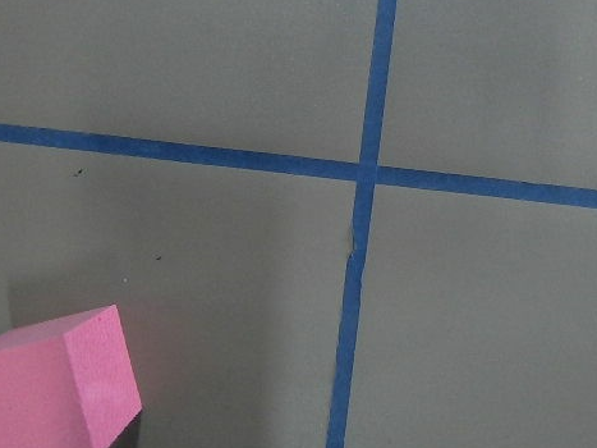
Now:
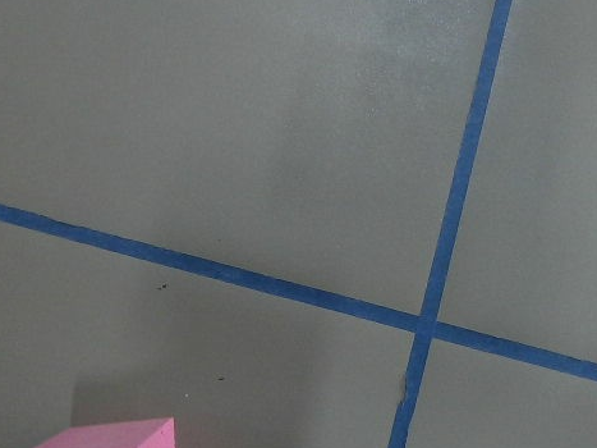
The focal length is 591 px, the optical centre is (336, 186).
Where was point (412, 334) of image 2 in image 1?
[353, 183]
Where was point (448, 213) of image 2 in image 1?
[376, 46]
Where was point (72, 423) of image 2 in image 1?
[12, 324]
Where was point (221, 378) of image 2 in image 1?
[159, 257]
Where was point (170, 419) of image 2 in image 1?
[112, 306]
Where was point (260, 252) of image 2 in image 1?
[177, 120]
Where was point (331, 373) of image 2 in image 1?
[273, 235]
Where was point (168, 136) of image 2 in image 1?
[51, 5]
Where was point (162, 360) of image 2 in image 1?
[94, 248]
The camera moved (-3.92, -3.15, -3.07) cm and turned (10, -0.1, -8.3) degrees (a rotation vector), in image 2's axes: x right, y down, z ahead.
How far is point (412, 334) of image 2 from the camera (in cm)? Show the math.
In image 1: (353, 183)
Lens distortion: small
Without the rotation = (353, 183) rotated by (-10, 0.1, 8.3) degrees = (347, 289)
Shift in x = 347 - 412 = -65 px
Pixels from centre = 347 - 336 = 11 px
Depth = (focal length * move right - pixels from centre * move ahead) / shift = (591 * (-3.92) - 11 * (-3.07)) / (-65) = (-2316.72 - (-33.77)) / (-65) = -2282.95 / (-65) = 35.1 cm
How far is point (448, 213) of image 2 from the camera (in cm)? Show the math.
In image 1: (376, 46)
Lens distortion: small
Without the rotation = (376, 46) rotated by (-10, 0.1, 8.3) degrees = (388, 158)
Shift in x = 388 - 448 = -60 px
Pixels from centre = 388 - 336 = 52 px
Depth = (focal length * move right - pixels from centre * move ahead) / shift = (591 * (-3.92) - 52 * (-3.07)) / (-60) = (-2316.72 - (-159.64)) / (-60) = -2157.08 / (-60) = 36.0 cm
